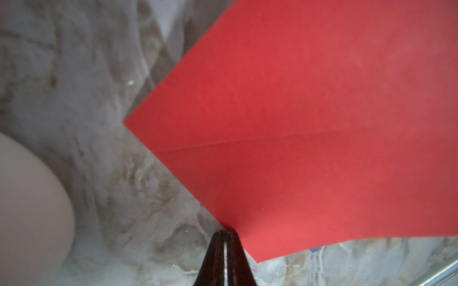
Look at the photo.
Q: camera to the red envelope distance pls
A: Around 7.0 cm
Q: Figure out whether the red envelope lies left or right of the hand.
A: Right
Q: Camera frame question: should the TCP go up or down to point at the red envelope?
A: Up
